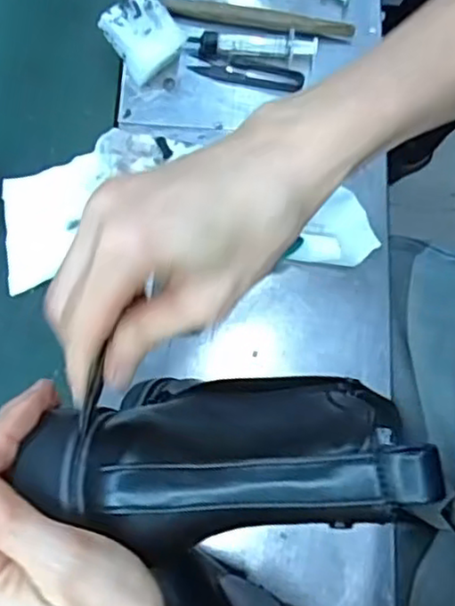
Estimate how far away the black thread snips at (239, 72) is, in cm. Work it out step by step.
Opposite edges: (190, 66), (303, 85)
Physical size ≈ 10.1 cm
Size in pixels = √((303 − 190)² + (85 − 66)²) = 115 px
Focal length ≈ 670 px
Distance from the camera = focal length × physical size ÷ size in pixels = 670 × 10.1 ÷ 115 = 58.8 cm
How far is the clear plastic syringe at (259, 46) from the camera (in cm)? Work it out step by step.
Opposite edges: (184, 43), (316, 54)
Physical size ≈ 11.6 cm
Size in pixels = √((316 − 184)² + (54 − 43)²) = 132 px
Distance from the camera = focal length × physical size ÷ size in pixels = 670 × 11.6 ÷ 132 = 58.9 cm
